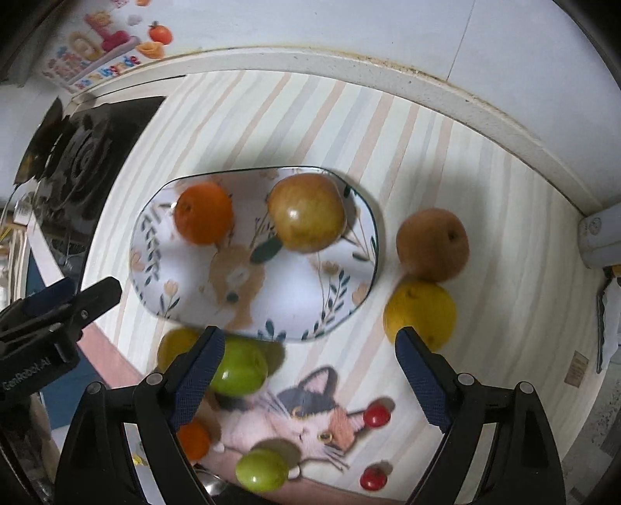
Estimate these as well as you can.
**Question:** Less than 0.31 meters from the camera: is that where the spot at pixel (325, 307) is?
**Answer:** Yes

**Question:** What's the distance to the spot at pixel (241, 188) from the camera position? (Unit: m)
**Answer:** 0.230 meters

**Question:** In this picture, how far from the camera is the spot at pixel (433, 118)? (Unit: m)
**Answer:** 0.224 meters

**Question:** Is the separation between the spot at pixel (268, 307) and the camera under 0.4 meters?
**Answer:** Yes

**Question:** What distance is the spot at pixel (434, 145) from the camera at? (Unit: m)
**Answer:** 0.222 meters

